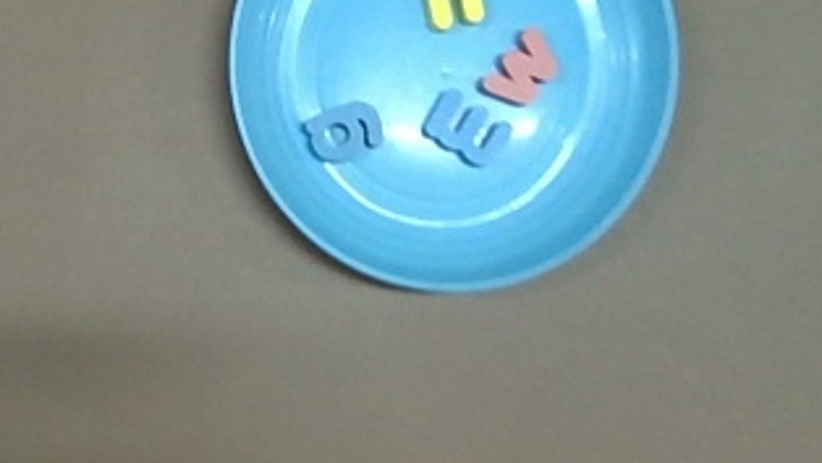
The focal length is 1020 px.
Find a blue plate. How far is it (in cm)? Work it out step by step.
Location: (451, 40)
Edge pixels: (231, 62), (676, 62)
Size in pixels = 676 - 231 = 445 px
Actual size ~ 19.6 cm
Distance = focal length * actual size / size in pixels = 1020 * 19.6 / 445 = 44.9 cm
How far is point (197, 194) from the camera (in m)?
0.463
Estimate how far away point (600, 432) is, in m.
0.481
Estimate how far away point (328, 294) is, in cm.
47.0
